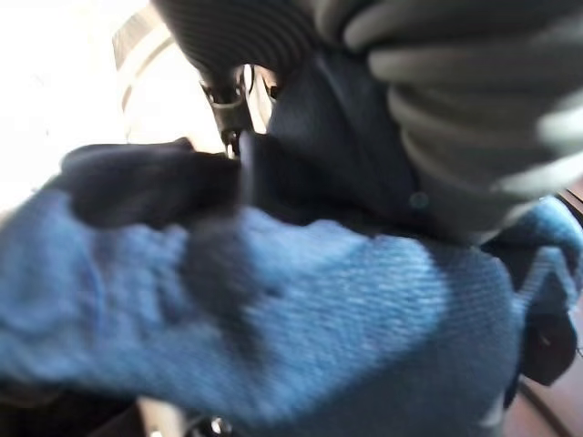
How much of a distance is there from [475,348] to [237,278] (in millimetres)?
63

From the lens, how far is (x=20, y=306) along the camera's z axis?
0.07 m

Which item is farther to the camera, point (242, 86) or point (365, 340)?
point (242, 86)

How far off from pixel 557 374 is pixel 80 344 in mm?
174

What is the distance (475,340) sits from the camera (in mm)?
73

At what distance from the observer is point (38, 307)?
0.243ft

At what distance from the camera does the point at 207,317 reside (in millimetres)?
70

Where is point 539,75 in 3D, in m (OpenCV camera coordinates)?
(0.035, -0.023, 0.041)

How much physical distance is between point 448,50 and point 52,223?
96 mm

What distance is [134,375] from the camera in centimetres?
6.8

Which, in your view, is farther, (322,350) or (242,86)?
(242,86)

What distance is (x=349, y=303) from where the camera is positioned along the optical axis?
0.07 meters

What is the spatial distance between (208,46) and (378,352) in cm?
8.7

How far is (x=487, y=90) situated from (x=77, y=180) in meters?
0.10

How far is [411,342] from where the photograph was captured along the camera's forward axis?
7.0cm

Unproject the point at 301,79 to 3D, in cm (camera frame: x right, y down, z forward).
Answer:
(0.1, -3.6, 6.6)

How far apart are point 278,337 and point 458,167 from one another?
0.05m

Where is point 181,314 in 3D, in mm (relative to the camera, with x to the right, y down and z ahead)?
(-29, 20, 71)

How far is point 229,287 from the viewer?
2.70 inches

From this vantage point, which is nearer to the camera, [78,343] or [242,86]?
[78,343]

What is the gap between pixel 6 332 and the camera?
0.242ft
